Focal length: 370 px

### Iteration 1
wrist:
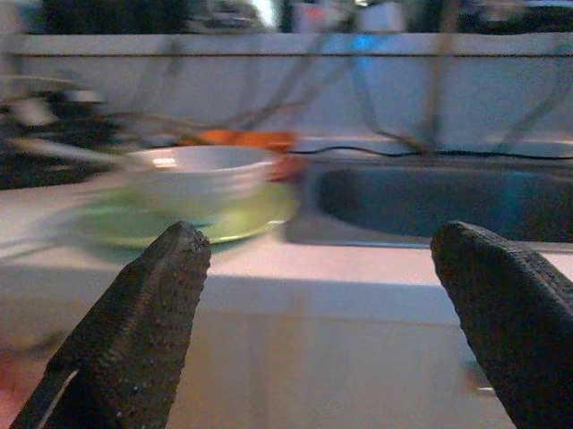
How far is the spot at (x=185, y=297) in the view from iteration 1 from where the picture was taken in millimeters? about 85 mm

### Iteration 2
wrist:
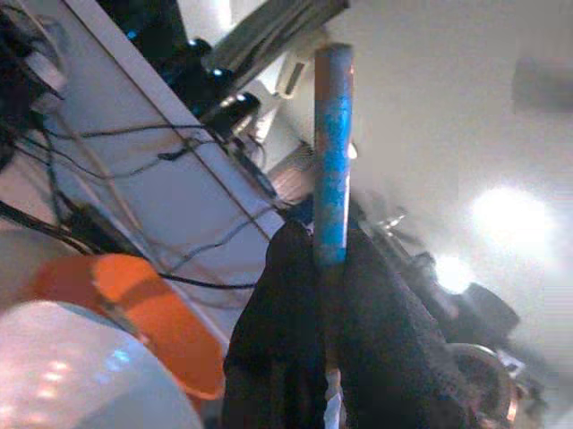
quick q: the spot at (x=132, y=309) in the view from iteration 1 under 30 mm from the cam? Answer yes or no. no
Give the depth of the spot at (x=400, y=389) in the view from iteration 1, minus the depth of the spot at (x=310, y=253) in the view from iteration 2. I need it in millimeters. 246 mm
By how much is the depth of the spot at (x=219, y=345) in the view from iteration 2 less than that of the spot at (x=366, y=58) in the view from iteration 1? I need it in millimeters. 244 mm
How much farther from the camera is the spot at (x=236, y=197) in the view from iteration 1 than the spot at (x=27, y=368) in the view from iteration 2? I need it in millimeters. 166 mm
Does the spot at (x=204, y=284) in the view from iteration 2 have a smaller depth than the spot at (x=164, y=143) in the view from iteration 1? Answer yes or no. yes
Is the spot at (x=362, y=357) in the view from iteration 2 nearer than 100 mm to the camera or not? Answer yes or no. yes
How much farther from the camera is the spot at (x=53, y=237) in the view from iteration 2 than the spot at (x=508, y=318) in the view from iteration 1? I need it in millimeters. 360 mm
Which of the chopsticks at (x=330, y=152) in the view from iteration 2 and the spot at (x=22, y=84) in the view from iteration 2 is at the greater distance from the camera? the spot at (x=22, y=84) in the view from iteration 2
